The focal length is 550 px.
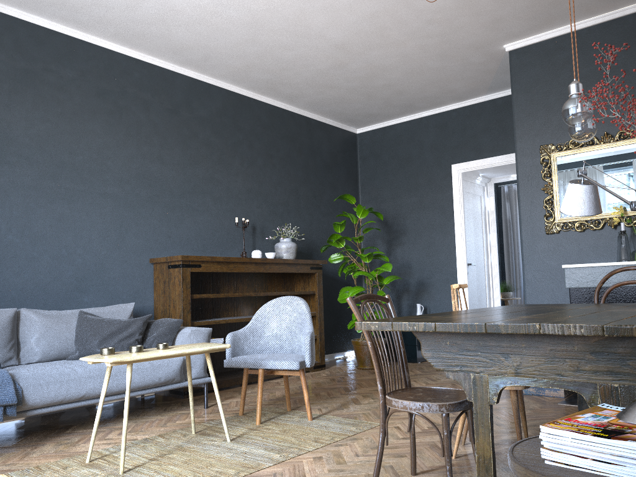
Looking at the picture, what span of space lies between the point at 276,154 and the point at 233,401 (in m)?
2.93

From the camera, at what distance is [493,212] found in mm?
7152

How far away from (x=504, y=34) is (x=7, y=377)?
454 cm

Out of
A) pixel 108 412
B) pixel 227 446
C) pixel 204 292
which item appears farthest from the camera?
pixel 204 292

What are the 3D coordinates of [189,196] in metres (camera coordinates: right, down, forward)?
(-1.22, -0.48, 5.20)

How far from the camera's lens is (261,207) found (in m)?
5.93

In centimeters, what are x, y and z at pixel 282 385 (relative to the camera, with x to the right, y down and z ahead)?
(-32, 125, 499)

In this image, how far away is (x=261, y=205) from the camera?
5944mm

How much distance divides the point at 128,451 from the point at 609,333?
2532mm

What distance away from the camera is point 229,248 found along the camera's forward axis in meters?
5.54

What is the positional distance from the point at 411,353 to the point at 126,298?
3.18 m

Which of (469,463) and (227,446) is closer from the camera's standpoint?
(469,463)

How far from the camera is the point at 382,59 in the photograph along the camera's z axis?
521 centimetres

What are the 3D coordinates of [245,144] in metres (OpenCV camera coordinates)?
(-0.77, -1.09, 5.83)

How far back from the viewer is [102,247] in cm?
449

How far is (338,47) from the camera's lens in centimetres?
491

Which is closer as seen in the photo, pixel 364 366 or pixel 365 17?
pixel 365 17

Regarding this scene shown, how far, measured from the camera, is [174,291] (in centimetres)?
462

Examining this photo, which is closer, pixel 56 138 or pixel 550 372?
pixel 550 372

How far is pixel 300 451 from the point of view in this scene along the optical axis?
9.43 ft

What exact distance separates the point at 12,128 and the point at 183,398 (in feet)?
7.98

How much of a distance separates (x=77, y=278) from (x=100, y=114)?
4.50 feet

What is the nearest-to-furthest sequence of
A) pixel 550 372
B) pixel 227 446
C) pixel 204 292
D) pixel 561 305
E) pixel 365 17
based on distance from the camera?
pixel 550 372
pixel 561 305
pixel 227 446
pixel 365 17
pixel 204 292
